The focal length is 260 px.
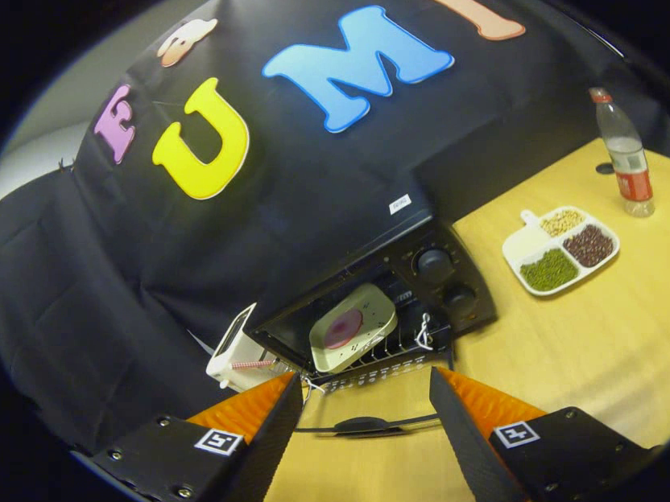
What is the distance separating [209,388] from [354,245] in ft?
3.743

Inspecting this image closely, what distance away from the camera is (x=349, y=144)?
486 mm

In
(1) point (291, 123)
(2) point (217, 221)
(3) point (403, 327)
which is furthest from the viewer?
(2) point (217, 221)

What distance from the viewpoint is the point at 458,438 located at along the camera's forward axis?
0.236ft

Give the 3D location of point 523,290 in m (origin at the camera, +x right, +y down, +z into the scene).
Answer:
(0.248, 0.055, 0.272)

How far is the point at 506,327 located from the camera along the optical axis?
25.3 centimetres

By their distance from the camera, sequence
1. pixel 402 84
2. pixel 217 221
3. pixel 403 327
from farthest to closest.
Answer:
pixel 217 221, pixel 402 84, pixel 403 327

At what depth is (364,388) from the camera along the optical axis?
12.90 inches

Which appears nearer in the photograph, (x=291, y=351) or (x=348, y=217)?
(x=291, y=351)

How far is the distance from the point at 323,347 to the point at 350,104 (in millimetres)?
500

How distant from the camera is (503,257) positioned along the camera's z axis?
13.56 inches

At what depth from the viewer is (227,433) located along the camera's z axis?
0.210 feet

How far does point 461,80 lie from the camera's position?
0.360 meters

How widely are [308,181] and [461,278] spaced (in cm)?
41.0

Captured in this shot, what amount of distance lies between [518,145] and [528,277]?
0.348 metres

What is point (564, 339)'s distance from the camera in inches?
6.98

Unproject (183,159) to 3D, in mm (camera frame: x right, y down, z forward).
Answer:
(-405, -278, 560)

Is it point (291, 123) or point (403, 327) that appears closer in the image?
point (403, 327)

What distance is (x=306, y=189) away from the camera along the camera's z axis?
0.557m

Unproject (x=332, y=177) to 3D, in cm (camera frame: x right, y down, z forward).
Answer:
(-0.8, -17.8, 53.2)

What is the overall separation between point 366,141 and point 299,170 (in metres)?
0.157

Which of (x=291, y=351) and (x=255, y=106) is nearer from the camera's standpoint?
(x=291, y=351)

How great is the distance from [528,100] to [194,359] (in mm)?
1445
